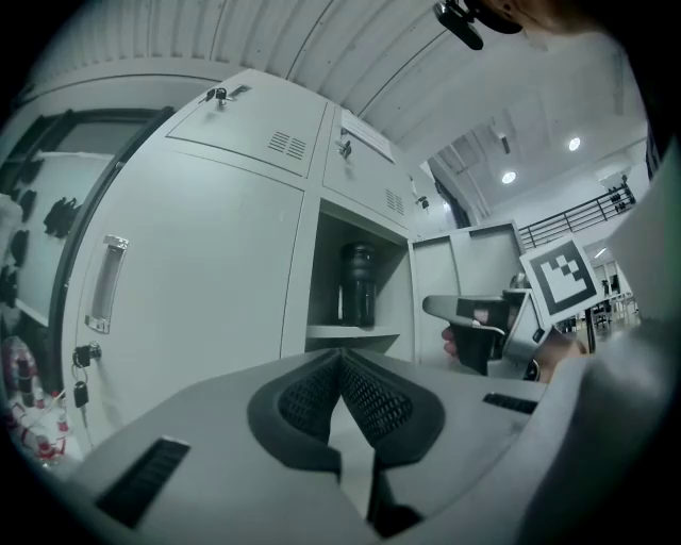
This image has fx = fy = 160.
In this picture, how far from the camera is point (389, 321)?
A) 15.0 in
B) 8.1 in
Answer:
A
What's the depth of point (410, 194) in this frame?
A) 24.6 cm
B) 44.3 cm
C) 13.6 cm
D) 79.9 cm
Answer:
B
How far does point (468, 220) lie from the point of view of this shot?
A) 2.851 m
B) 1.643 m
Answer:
A
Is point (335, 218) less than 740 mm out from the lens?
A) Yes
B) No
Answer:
A
